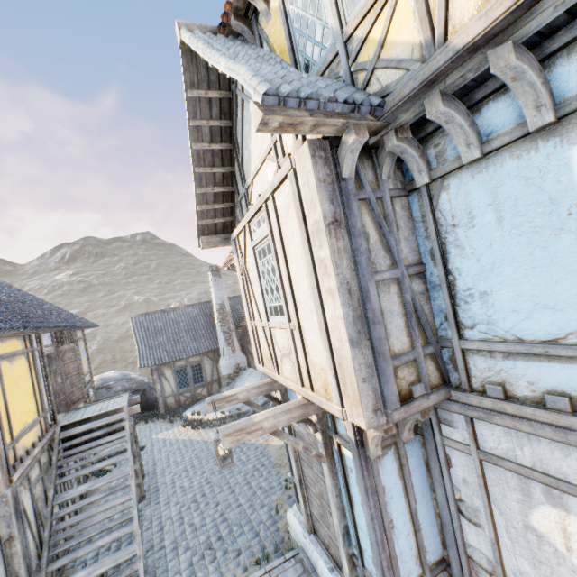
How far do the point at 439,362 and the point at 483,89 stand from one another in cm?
265

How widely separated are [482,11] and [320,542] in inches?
282

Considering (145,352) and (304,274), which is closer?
(304,274)

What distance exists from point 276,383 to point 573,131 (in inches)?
195

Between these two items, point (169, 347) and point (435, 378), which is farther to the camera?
point (169, 347)

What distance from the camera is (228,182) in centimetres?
621

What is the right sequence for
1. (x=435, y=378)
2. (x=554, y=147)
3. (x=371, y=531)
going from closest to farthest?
(x=554, y=147) < (x=435, y=378) < (x=371, y=531)

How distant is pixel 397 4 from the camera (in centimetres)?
246

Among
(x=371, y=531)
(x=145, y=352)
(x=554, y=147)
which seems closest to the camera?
(x=554, y=147)

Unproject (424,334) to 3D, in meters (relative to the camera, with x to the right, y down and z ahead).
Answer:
(1.52, 0.51, 3.23)

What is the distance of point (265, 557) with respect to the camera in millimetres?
6180

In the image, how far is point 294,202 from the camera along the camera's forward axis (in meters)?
3.35

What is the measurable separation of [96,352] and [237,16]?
5327cm

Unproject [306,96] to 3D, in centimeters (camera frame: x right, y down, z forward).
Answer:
(14, -157, 236)

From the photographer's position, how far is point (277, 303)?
4.59 metres

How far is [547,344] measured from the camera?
2.40 metres

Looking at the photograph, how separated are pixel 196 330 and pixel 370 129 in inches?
693

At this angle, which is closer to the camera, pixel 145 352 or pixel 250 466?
pixel 250 466

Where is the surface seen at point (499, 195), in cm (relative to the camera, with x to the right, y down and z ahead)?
(186, -83, 255)

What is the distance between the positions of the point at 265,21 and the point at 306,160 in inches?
116

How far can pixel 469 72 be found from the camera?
2211 millimetres

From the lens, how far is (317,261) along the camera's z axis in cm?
318

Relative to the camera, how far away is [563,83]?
6.84ft
